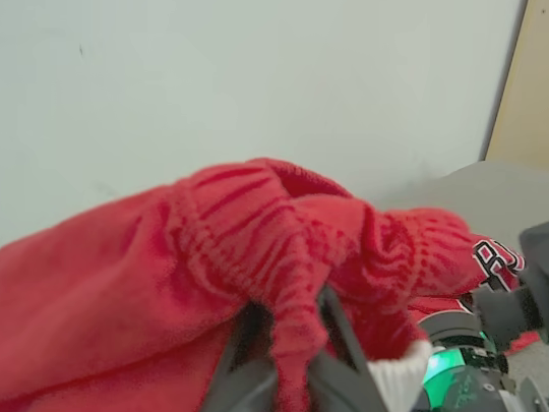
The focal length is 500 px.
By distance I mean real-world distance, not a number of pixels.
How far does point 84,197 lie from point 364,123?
63.1 cm

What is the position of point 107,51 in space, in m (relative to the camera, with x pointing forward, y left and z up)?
(0.577, 0.189, 0.173)

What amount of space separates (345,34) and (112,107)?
18.85 inches

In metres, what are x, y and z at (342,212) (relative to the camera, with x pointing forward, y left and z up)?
(0.101, -0.014, -0.001)

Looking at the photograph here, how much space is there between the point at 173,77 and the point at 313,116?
0.318 metres

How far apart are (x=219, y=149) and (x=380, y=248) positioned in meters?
0.669

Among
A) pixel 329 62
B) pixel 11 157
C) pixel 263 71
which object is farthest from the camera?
pixel 329 62

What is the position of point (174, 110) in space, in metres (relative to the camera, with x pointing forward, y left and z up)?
(0.671, 0.132, 0.125)

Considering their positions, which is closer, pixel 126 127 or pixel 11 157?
pixel 11 157

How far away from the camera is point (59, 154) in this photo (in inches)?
22.08

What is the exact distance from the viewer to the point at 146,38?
612 millimetres

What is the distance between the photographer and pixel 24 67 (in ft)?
1.676

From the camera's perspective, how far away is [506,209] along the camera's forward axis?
3.061 feet

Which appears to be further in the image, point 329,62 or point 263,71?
point 329,62

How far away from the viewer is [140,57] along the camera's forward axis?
2.009 ft

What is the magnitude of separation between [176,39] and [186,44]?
0.017m

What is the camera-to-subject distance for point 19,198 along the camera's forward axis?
0.537 meters

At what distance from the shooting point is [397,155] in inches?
47.52

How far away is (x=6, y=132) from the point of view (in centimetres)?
51.0

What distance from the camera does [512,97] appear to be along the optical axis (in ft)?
4.635

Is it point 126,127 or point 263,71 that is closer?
point 126,127

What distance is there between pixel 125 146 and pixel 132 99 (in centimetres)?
5.9

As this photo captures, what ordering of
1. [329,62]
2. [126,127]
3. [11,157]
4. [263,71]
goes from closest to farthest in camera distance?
[11,157] → [126,127] → [263,71] → [329,62]
